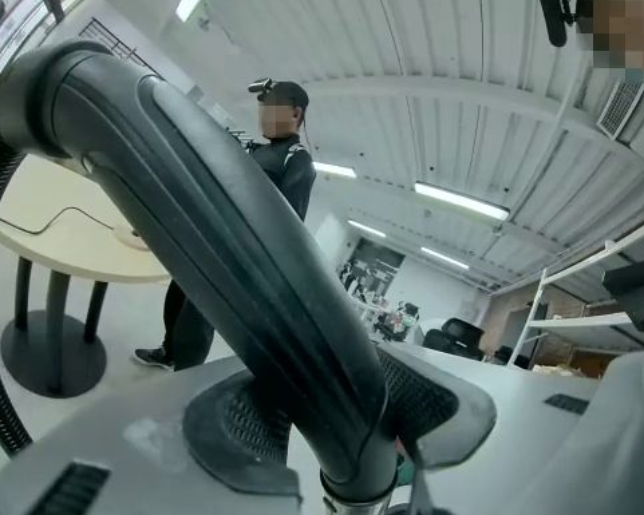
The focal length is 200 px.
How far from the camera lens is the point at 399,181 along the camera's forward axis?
3169mm

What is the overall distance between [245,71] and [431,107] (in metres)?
2.725

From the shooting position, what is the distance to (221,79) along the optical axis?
264.2cm

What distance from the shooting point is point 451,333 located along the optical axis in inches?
52.89

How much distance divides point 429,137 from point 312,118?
182.0cm

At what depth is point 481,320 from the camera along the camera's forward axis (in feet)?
13.248

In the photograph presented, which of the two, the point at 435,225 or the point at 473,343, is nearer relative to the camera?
the point at 473,343

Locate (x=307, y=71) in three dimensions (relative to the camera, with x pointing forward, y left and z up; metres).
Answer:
(1.900, 0.217, 2.249)

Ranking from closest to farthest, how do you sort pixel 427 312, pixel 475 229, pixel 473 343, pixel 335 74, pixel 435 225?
pixel 473 343 < pixel 335 74 < pixel 475 229 < pixel 435 225 < pixel 427 312

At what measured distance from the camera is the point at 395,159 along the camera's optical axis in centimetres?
270.2

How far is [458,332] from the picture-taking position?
1315 millimetres

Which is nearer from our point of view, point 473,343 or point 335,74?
point 473,343

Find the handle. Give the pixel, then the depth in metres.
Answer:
[238,266], 0.058 metres

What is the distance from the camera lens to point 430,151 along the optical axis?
2144 mm

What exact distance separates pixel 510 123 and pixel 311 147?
3.331 meters

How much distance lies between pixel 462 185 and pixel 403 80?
1.646 m

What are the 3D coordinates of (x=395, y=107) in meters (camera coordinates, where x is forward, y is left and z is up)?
(1.821, -0.800, 1.664)

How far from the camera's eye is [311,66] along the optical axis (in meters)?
1.790
